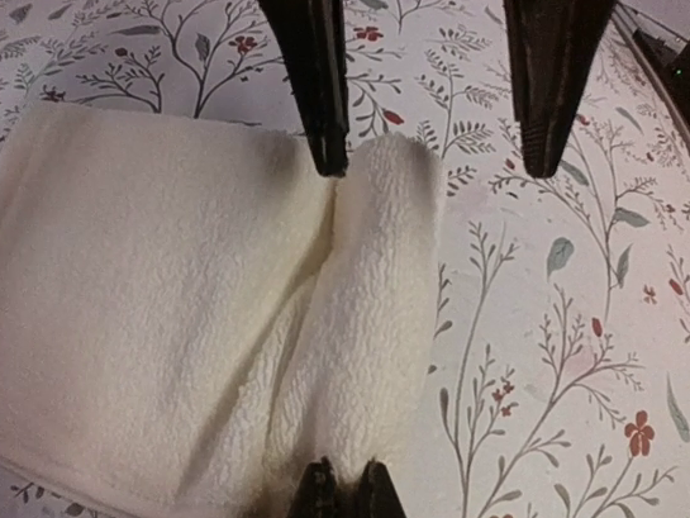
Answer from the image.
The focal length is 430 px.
The spot at pixel <370, 222> and the spot at pixel <366, 385>: which of them is farther from the lens?
Options: the spot at pixel <370, 222> | the spot at pixel <366, 385>
Answer: the spot at pixel <370, 222>
What's the camera's distance to the spot at pixel <685, 507>?
Options: 7.7 inches | 4.6 inches | 2.8 inches
Answer: 4.6 inches
Work out whether the spot at pixel <62, 513> or the spot at pixel <509, 412> is the more distant one.
Options: the spot at pixel <509, 412> | the spot at pixel <62, 513>
Answer: the spot at pixel <509, 412>
